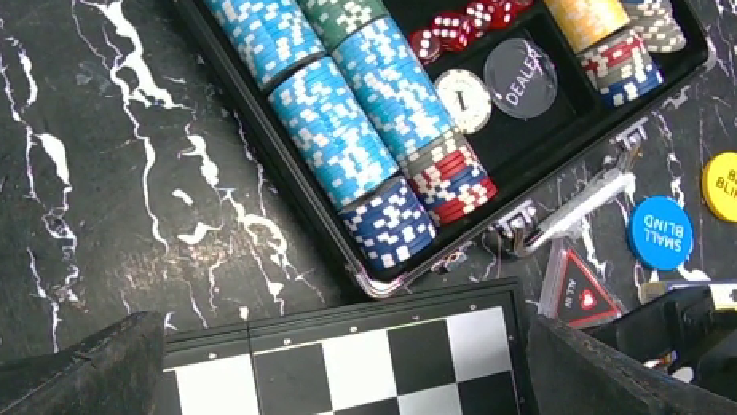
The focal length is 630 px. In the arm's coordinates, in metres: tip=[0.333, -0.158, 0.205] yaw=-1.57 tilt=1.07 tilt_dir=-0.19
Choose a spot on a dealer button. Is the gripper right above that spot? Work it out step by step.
Dealer button: pixel (516, 77)
Where the gripper would land: (236, 344)
Error right in the picture ≈ 0.165 m
Error up in the picture ≈ 0.166 m
Picture right, in the arm's axes = (cos(yaw), sin(yaw)) = (cos(-1.57), sin(-1.57)) = (0.001, -1.000)
Picture up, in the arm's axes = (-sin(yaw), cos(yaw)) = (1.000, 0.001)
Move = error right × picture right + error up × picture up = 0.165 × (0.001, -1.000) + 0.166 × (1.000, 0.001) = (0.166, -0.165) m
New position = tip + move = (0.333, -0.158) + (0.166, -0.165) = (0.499, -0.323) m
Length of the move = √(0.166² + (-0.165)²) = 0.234 m
Lined up (within 0.02 m)? 0.234 ≥ 0.02, so no
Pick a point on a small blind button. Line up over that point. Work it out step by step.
Small blind button: pixel (662, 232)
Where the gripper would land: (236, 344)
Error right in the picture ≈ 0.281 m
Error up in the picture ≈ 0.079 m
Picture right, in the arm's axes = (cos(yaw), sin(yaw)) = (cos(-1.57), sin(-1.57)) = (0.001, -1.000)
Picture up, in the arm's axes = (-sin(yaw), cos(yaw)) = (1.000, 0.001)
Move = error right × picture right + error up × picture up = 0.281 × (0.001, -1.000) + 0.079 × (1.000, 0.001) = (0.079, -0.281) m
New position = tip + move = (0.333, -0.158) + (0.079, -0.281) = (0.412, -0.439) m
Length of the move = √(0.079² + (-0.281)²) = 0.292 m
Lined up before the move (within 0.02 m)? 0.292 ≥ 0.02, so no
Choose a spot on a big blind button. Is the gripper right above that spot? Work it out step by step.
Big blind button: pixel (731, 185)
Where the gripper would land: (236, 344)
Error right in the picture ≈ 0.346 m
Error up in the picture ≈ 0.117 m
Picture right, in the arm's axes = (cos(yaw), sin(yaw)) = (cos(-1.57), sin(-1.57)) = (0.001, -1.000)
Picture up, in the arm's axes = (-sin(yaw), cos(yaw)) = (1.000, 0.001)
Move = error right × picture right + error up × picture up = 0.346 × (0.001, -1.000) + 0.117 × (1.000, 0.001) = (0.117, -0.346) m
New position = tip + move = (0.333, -0.158) + (0.117, -0.346) = (0.450, -0.504) m
Length of the move = √(0.117² + (-0.346)²) = 0.365 m
Lined up (within 0.02 m)? 0.365 ≥ 0.02, so no
